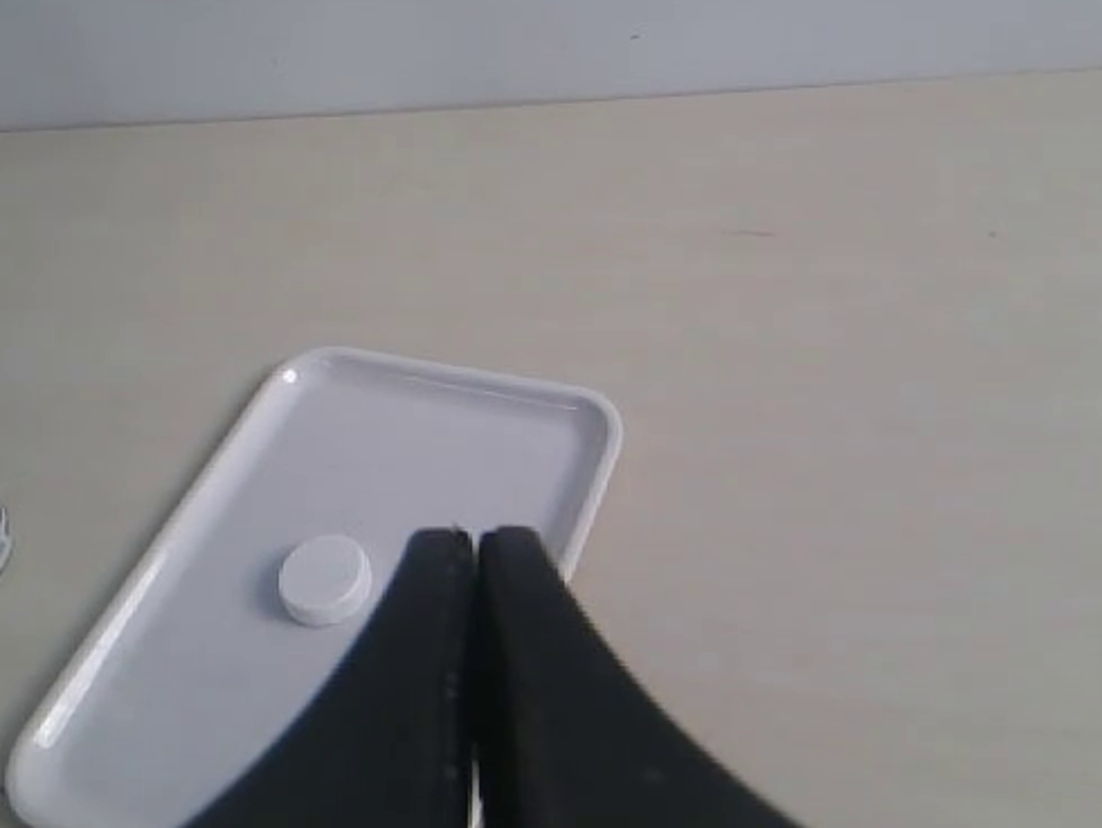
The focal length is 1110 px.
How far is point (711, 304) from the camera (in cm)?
57.9
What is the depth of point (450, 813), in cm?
7.0
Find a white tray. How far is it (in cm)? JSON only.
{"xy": [365, 446], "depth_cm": 55.2}
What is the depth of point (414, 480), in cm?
53.1
